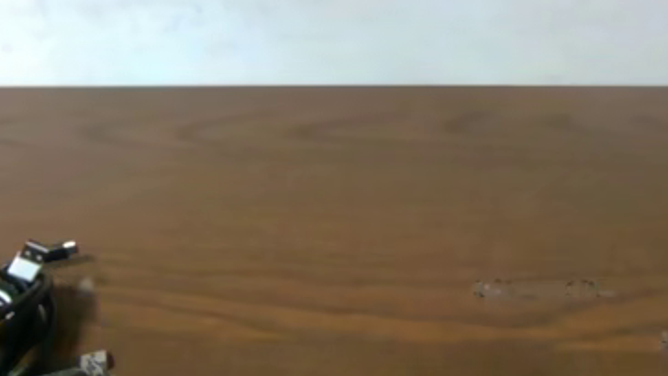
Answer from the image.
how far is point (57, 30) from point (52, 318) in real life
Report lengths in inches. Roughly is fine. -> 16
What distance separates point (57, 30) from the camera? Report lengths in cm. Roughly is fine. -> 64
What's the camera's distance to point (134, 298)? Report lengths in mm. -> 366
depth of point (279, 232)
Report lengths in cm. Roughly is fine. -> 41
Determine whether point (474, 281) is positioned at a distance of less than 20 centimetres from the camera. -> no
